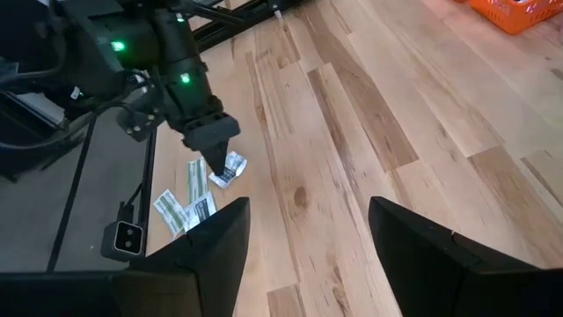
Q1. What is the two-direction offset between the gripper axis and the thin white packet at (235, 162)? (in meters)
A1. To line the gripper up with the thin white packet at (235, 162) in its own frame, it should move 0.089 m left and 0.105 m down.

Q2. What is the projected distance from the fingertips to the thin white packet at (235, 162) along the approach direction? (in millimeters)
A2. Looks like 312 mm.

